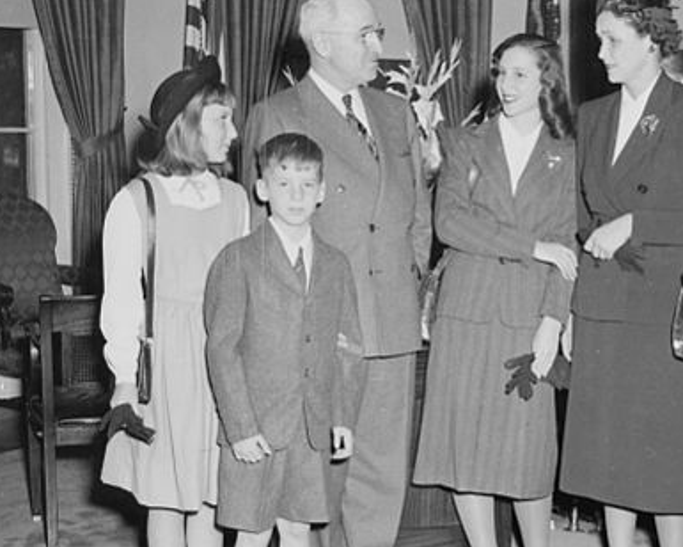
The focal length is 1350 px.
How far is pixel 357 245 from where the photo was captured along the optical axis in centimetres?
360

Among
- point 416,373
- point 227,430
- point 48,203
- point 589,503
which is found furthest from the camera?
point 48,203

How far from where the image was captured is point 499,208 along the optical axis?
365 centimetres

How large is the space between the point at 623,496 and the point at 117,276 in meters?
1.43

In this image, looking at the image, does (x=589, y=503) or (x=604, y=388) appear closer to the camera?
(x=604, y=388)

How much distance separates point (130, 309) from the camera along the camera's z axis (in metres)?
3.38

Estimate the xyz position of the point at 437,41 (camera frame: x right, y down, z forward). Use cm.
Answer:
(57, -136, 798)

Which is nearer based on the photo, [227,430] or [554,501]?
[227,430]

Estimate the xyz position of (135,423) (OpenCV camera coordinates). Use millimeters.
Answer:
(-501, 368, 3359)

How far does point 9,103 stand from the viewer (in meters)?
7.73

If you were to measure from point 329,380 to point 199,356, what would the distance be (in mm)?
328

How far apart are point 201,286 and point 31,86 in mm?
4675

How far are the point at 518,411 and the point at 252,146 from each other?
1020 millimetres

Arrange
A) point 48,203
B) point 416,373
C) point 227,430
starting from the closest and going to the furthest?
point 227,430 → point 416,373 → point 48,203

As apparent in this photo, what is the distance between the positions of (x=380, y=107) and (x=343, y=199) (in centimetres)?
30

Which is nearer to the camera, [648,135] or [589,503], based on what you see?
[648,135]

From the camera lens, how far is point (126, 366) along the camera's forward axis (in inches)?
134

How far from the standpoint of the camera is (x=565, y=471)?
3.66 meters

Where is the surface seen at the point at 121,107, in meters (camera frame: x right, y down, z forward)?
(-1.23, -0.93, 7.82)

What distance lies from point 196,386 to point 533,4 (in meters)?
5.07

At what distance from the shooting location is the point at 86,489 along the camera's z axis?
5400mm

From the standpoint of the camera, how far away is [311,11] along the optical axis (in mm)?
3559

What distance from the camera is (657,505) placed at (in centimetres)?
351
